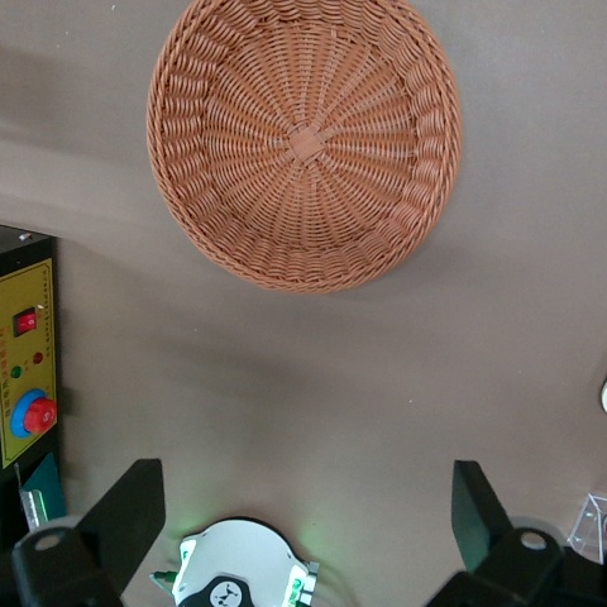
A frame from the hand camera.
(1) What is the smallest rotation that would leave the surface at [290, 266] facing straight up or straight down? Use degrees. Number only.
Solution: 60
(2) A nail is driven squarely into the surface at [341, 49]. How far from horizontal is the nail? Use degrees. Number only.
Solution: 89
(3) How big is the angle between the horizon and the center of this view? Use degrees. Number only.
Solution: 67
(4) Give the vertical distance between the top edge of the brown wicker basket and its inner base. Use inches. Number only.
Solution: 2
